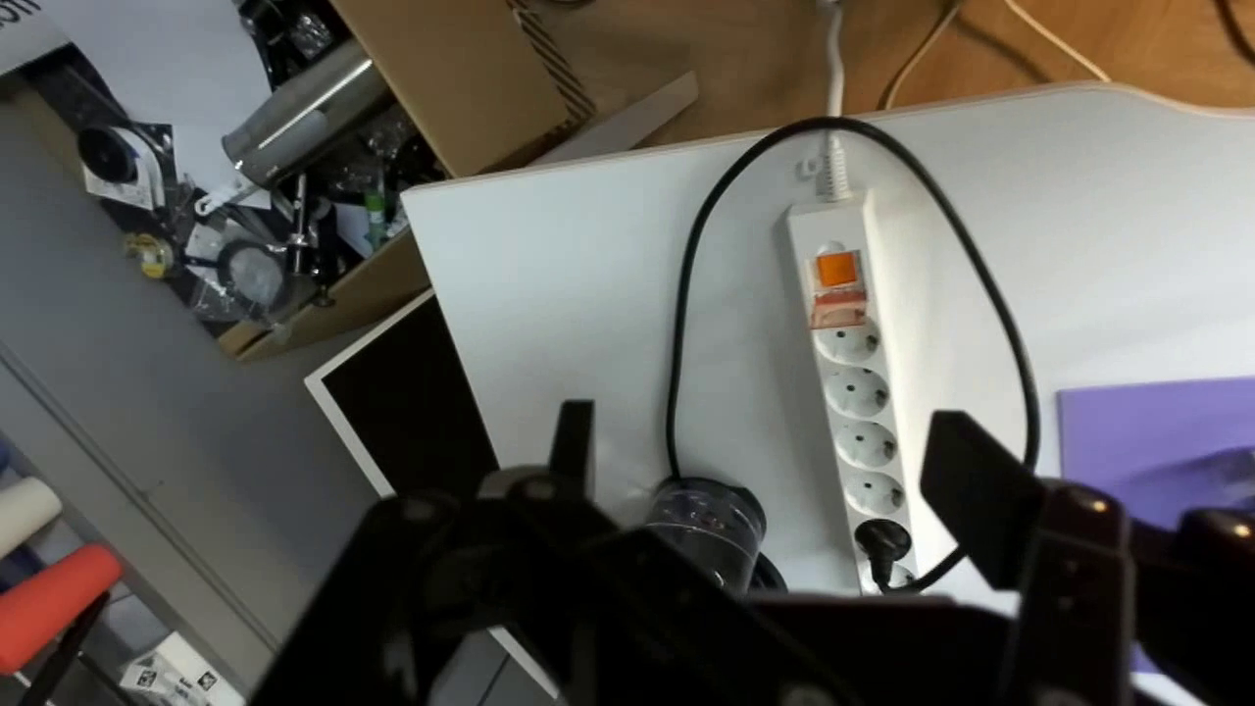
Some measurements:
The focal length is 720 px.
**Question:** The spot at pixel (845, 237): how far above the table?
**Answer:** 0.039 m.

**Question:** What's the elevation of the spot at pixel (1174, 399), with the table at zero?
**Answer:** 0.000 m.

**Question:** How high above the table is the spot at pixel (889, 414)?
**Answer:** 0.038 m.

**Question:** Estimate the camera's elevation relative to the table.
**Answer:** 0.462 m.

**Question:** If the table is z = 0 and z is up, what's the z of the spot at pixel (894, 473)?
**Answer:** 0.037 m.

